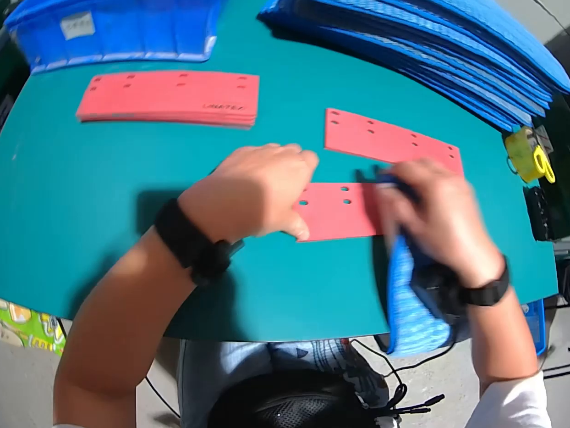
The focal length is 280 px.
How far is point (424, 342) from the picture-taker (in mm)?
273

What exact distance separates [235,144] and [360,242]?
6.86 inches

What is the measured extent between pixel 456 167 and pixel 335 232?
9.28 inches

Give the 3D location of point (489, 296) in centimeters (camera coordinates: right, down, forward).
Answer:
(18.0, 7.5, 19.6)

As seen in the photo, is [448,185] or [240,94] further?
[240,94]

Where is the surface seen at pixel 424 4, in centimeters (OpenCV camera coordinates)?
(16.8, -27.7, 25.7)

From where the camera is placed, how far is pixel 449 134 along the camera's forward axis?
1.354 feet

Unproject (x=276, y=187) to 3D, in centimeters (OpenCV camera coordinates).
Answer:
(-0.6, -1.9, 20.1)

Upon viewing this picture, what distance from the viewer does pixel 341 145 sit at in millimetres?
325

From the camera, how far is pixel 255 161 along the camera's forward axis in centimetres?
21.4

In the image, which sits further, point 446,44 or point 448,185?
point 446,44

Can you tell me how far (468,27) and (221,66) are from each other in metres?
0.353

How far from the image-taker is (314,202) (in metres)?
0.295

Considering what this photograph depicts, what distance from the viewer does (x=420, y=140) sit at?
0.359 metres

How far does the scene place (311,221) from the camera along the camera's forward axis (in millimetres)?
286

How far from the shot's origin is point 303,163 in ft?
0.750

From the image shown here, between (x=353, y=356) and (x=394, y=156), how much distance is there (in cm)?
34.2

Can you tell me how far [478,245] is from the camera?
0.202 meters

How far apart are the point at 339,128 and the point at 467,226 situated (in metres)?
0.194

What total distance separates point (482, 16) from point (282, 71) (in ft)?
0.979
